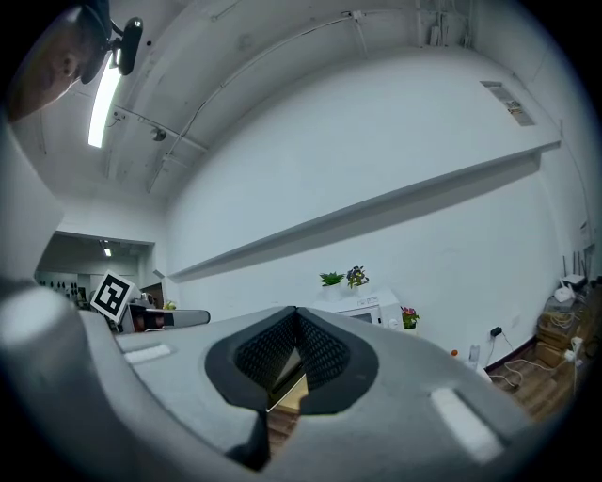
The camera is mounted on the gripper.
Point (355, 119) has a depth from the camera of 0.79 m.
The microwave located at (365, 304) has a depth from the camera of 0.56 m.
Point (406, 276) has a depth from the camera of 0.72 m.
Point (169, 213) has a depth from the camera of 2.21 m.
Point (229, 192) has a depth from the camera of 1.28 m.
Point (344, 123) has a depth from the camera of 0.82 m.
